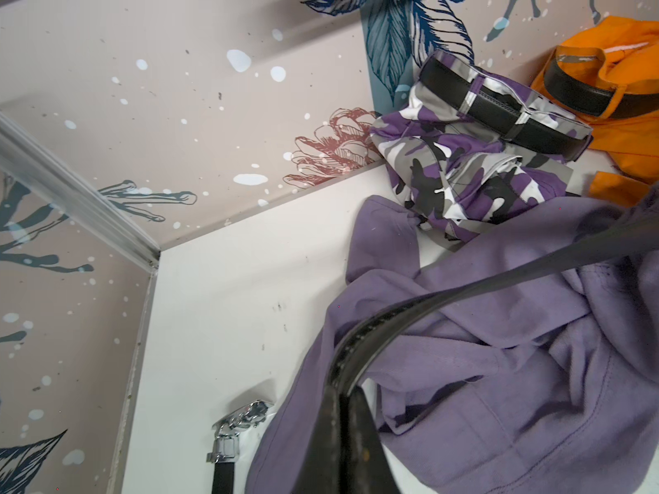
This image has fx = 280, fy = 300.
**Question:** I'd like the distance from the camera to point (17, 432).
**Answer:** The depth of point (17, 432) is 0.349 m.

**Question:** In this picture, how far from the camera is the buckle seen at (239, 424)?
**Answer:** The depth of the buckle seen at (239, 424) is 0.339 m.

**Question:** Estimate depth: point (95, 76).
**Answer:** The distance between the lens and point (95, 76) is 0.406 m.

